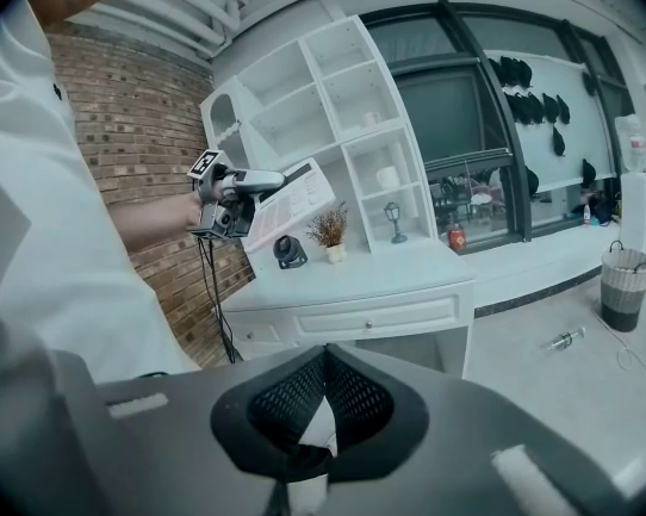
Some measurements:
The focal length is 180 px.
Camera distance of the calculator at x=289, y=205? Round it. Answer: 20 centimetres
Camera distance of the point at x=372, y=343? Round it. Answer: 125 centimetres
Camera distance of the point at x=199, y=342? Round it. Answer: 74 centimetres
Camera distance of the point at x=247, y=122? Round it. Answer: 77 centimetres
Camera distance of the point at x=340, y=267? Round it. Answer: 76 centimetres
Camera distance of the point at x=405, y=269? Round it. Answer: 54 centimetres
